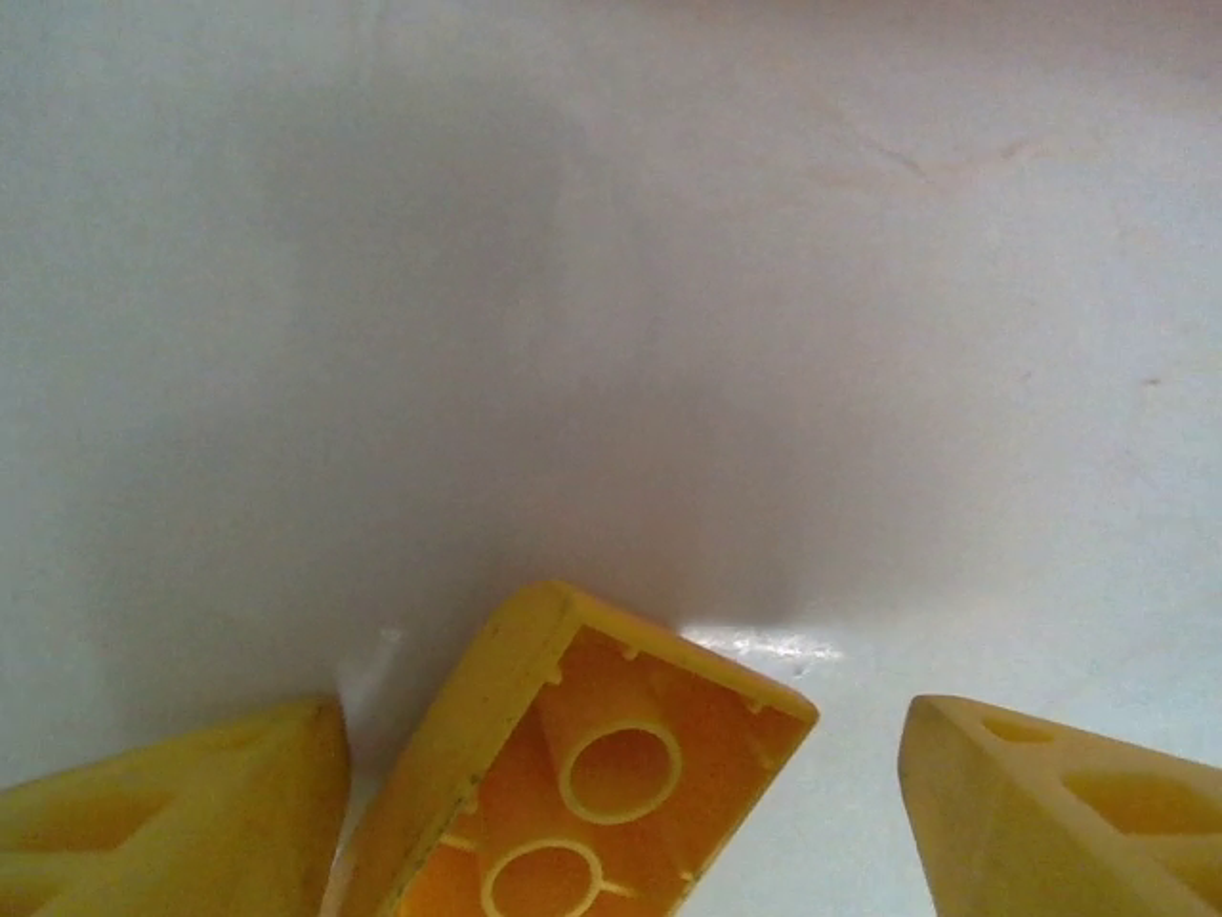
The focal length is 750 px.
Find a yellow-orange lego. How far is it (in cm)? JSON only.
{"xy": [592, 753], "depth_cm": 8.0}
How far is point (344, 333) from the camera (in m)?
0.078
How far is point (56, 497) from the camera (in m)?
0.076
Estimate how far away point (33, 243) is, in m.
0.069
